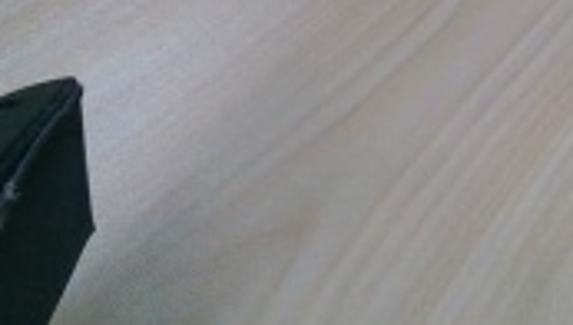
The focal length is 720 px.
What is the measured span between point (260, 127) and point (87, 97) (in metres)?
0.038

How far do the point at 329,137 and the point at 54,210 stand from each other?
86 millimetres

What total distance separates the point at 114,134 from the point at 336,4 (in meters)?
0.067

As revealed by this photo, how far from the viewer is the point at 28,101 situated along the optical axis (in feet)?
0.295

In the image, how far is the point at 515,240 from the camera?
0.170 metres

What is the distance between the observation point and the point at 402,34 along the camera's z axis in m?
0.184

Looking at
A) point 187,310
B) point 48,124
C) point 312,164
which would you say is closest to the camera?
point 48,124

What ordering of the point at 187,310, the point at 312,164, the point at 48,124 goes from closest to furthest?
1. the point at 48,124
2. the point at 187,310
3. the point at 312,164

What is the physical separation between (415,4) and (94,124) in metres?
0.091

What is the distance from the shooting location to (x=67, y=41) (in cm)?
15.5

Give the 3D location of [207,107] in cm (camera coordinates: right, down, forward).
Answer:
(-1.8, -1.2, 15.9)

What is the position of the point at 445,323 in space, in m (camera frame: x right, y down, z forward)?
(0.033, 0.033, 0.156)

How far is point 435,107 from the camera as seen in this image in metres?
0.178

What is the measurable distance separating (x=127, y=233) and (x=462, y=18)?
10.7cm

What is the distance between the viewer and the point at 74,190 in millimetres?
95

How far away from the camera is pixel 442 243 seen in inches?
6.44

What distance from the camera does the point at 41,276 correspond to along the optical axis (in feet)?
0.285

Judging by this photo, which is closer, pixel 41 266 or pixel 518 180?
pixel 41 266

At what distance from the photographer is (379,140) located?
0.169 metres

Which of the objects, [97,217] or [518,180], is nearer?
[97,217]

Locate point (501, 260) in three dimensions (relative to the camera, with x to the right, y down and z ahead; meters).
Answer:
(0.049, 0.022, 0.167)
